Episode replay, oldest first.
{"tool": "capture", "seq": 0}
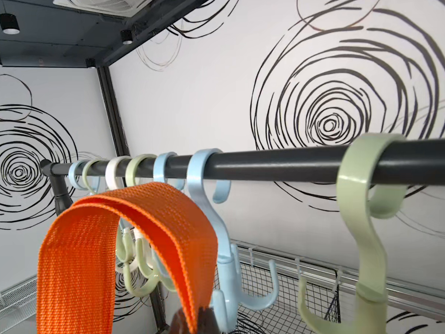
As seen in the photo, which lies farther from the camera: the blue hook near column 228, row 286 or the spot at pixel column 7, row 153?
The spot at pixel column 7, row 153.
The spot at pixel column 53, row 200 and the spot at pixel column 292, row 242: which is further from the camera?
The spot at pixel column 53, row 200.
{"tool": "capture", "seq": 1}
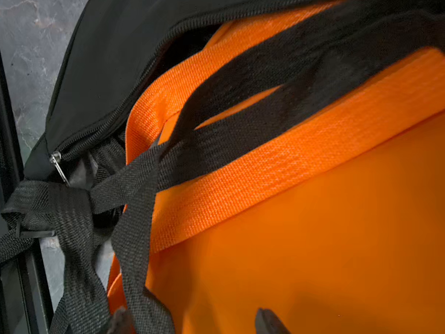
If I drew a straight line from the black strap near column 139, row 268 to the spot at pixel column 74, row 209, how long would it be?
Approx. 2.7 in.
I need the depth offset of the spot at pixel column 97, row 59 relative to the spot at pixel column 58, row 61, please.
Approx. -2.2 in.
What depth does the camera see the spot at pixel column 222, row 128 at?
Approx. 5.3 in.
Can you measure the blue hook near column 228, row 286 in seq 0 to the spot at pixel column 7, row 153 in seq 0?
Approx. 28.4 in.
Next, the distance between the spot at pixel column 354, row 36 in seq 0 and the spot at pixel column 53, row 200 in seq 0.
Approx. 31.7 in.
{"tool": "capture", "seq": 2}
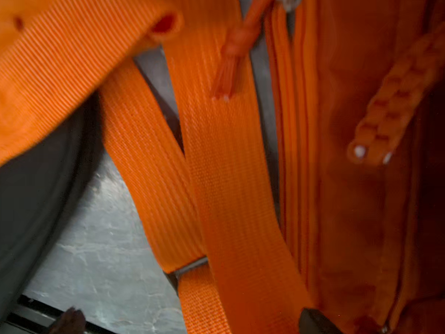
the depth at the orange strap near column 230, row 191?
Approx. 4.3 in.
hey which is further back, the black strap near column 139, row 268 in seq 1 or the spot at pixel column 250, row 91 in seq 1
The spot at pixel column 250, row 91 in seq 1.
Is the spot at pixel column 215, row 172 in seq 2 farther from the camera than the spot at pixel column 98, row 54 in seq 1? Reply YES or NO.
NO.
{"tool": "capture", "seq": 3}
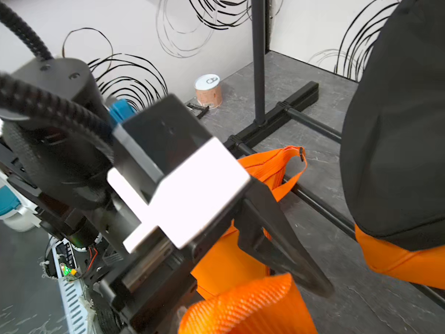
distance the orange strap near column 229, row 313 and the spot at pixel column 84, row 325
Approx. 17.4 in.
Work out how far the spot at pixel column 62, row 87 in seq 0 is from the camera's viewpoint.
Approx. 28.0 in.
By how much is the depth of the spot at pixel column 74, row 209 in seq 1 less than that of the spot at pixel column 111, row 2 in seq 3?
17.3 in.
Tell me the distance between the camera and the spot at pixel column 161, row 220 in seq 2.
Approx. 4.6 in.
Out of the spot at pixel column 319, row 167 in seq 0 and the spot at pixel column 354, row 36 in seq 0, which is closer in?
The spot at pixel column 319, row 167 in seq 0.
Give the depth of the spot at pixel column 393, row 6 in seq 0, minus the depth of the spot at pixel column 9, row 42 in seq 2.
10.9 in.
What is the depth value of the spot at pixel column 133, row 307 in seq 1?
Approx. 4.6 in.
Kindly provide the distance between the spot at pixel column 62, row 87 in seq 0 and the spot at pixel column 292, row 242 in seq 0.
Approx. 29.9 in.
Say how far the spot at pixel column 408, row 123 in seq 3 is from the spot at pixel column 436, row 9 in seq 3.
Approx. 4.1 in.
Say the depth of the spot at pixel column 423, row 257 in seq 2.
Approx. 4.6 in.
